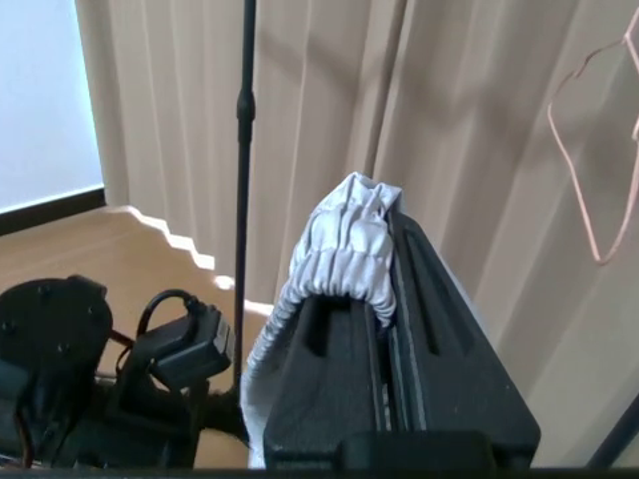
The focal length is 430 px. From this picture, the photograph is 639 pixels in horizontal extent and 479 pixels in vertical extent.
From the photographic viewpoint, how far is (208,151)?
3.885 feet

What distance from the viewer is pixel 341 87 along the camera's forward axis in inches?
33.82

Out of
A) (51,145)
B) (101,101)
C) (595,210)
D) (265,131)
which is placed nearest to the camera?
(595,210)

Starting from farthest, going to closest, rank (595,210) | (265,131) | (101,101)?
(101,101) → (265,131) → (595,210)

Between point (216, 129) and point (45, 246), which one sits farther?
point (45, 246)

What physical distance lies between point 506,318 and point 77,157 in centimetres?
183.3

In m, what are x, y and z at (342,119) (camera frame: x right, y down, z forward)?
(0.049, -0.248, 0.896)

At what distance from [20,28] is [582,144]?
1.824m

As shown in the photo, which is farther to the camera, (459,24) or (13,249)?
(13,249)

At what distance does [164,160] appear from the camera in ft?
4.375

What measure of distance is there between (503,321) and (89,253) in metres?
1.432

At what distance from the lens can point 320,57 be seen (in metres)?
0.848

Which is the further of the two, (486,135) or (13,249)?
(13,249)

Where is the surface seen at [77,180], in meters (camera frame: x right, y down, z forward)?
(-1.063, -0.261, 1.955)

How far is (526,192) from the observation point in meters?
0.742

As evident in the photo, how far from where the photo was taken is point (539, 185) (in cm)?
72.3

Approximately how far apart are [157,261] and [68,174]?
2.275 feet

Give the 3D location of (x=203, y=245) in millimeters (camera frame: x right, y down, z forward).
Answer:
(-365, 20, 1388)

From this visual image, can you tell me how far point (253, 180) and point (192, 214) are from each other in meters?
0.308

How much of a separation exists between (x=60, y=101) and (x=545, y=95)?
1.783 metres

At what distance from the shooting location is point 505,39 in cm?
66.2

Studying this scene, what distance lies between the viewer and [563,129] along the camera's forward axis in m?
0.667

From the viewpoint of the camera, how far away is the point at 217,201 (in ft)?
4.115
